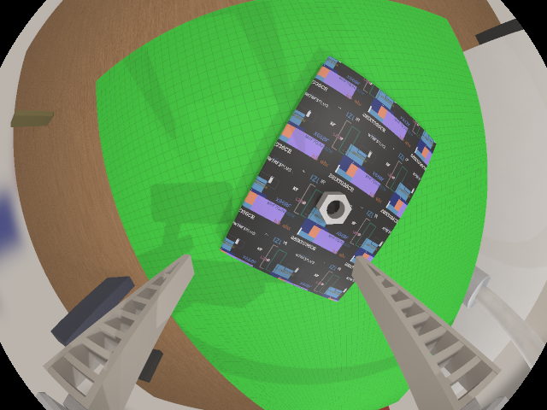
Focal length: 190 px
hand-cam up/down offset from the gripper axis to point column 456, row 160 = 8 cm up
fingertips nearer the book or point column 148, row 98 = the book
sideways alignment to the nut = 6 cm right
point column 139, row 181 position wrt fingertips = 15 cm left, 4 cm up, 8 cm forward
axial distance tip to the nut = 6 cm
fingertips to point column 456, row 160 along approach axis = 8 cm
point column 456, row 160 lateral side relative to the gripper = right
